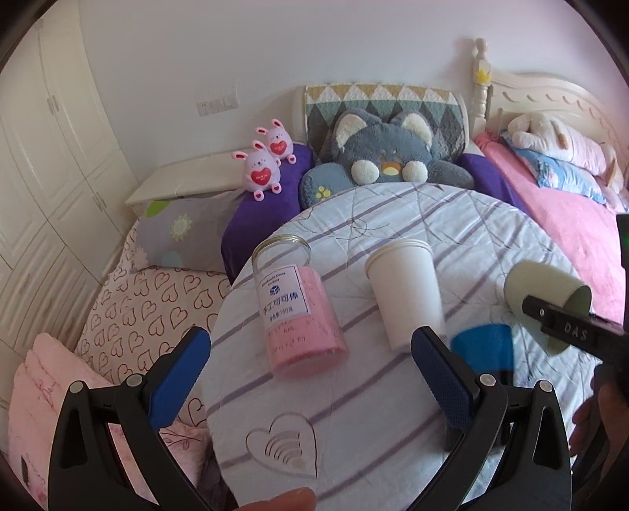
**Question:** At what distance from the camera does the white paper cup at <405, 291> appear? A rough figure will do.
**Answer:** 8 in

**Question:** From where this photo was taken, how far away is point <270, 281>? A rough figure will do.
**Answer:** 8 in

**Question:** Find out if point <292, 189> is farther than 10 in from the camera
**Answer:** Yep

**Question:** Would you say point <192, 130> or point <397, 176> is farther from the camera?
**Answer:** Point <192, 130>

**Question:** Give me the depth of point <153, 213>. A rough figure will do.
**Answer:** 38 in

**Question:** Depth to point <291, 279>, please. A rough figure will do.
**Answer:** 8 in

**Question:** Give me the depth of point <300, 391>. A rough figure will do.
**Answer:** 8 in

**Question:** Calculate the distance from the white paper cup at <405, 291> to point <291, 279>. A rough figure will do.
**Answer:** 4 in

